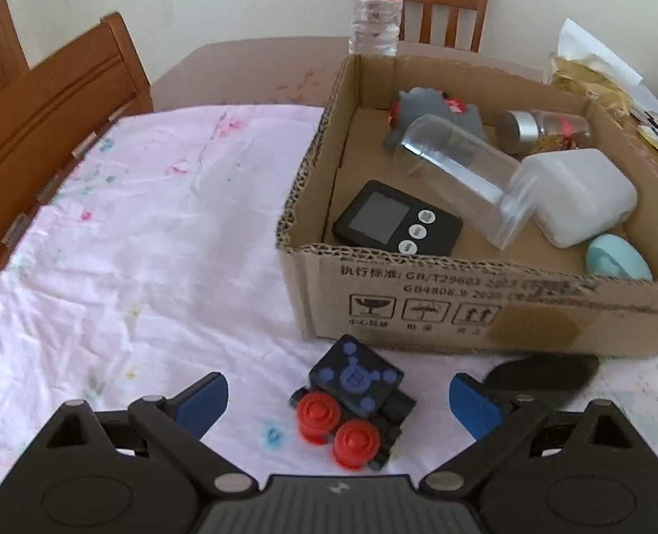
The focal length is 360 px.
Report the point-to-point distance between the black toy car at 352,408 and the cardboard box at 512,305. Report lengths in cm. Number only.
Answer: 8.3
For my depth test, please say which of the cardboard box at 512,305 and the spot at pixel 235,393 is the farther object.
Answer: spot at pixel 235,393
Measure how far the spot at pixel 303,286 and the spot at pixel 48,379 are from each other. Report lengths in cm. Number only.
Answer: 18.7
